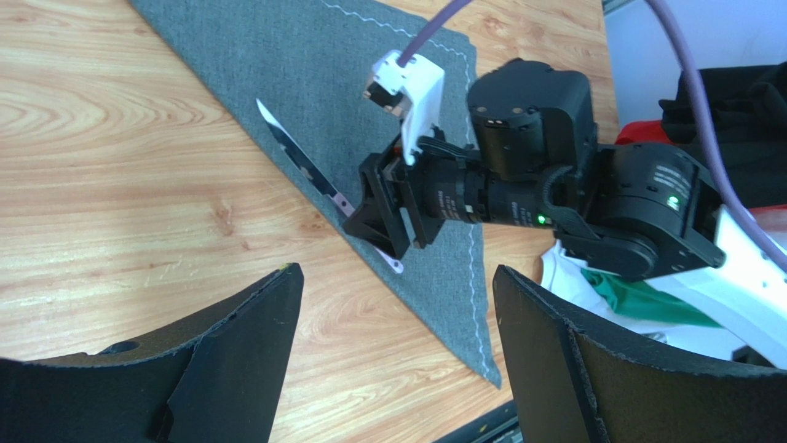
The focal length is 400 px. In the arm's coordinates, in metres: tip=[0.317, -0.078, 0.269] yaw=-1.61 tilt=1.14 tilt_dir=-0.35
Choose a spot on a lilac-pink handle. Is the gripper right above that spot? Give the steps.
Lilac-pink handle: pixel (343, 203)
Spot straight below the gripper: (238, 284)
Gap right in the picture ≈ 0.099 m
Gap up in the picture ≈ 0.087 m
Picture right, in the arm's axes = (cos(yaw), sin(yaw)) = (cos(-1.61), sin(-1.61)) = (-0.039, -0.999)
Picture up, in the arm's axes = (-sin(yaw), cos(yaw)) = (0.999, -0.039)
Move = gap right × picture right + gap up × picture up = 0.099 × (-0.039, -0.999) + 0.087 × (0.999, -0.039) = (0.083, -0.102) m
Target = tip + move = (0.317, -0.078) + (0.083, -0.102) = (0.400, -0.180) m
Distance to move = √(0.083² + (-0.102)²) = 0.132 m
Lined up (within 0.02 m)? 0.132 ≥ 0.02, so no
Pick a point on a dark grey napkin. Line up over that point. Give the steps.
Dark grey napkin: pixel (314, 83)
Spot straight below the gripper: (238, 284)
Gap right in the picture ≈ 0.059 m
Gap up in the picture ≈ 0.213 m
Picture right, in the arm's axes = (cos(yaw), sin(yaw)) = (cos(-1.61), sin(-1.61)) = (-0.039, -0.999)
Picture up, in the arm's axes = (-sin(yaw), cos(yaw)) = (0.999, -0.039)
Move = gap right × picture right + gap up × picture up = 0.059 × (-0.039, -0.999) + 0.213 × (0.999, -0.039) = (0.210, -0.067) m
Target = tip + move = (0.317, -0.078) + (0.210, -0.067) = (0.527, -0.145) m
Distance to move = √(0.210² + (-0.067)²) = 0.220 m
Lined up already (within 0.02 m)? 0.220 ≥ 0.02, so no
